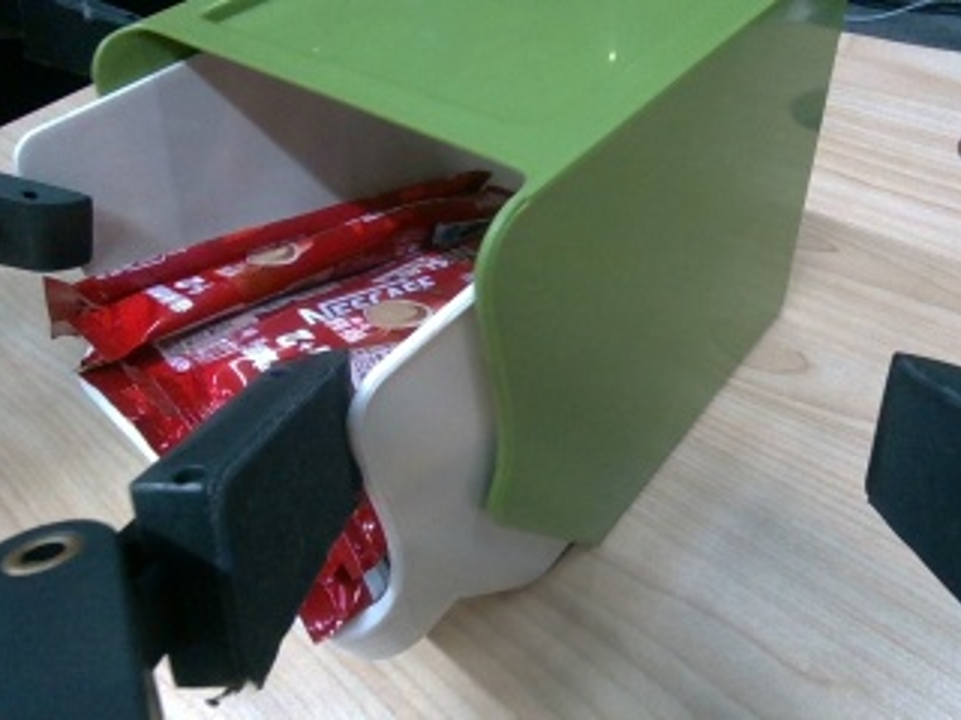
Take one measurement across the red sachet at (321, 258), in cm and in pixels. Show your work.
Physical size: about 12.4 cm
Edge pixels: (89, 339), (503, 195)
Apparent size = sqrt((503 - 89)^2 + (339 - 195)^2) = 438 px
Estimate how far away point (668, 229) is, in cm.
14.0
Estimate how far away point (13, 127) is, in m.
0.442
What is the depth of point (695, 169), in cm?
13.7
